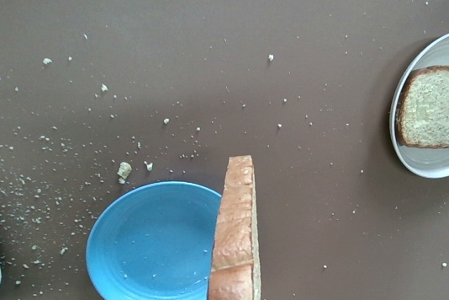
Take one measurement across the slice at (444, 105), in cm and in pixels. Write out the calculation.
Real span ≈ 10.9 cm
Opposite edges: (444, 66), (444, 147)
Span in the image = 147 - 66 = 81 px
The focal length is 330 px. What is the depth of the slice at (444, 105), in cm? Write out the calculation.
Depth = focal length × real span / span in the image = 330 × 10.9 / 81 = 44.4 cm
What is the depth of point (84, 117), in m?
0.343
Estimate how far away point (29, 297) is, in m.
0.397
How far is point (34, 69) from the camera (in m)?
0.316
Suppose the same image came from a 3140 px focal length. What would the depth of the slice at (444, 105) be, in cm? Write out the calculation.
Depth = focal length × real span / span in the image = 3140 × 10.9 / 81 = 422.5 cm
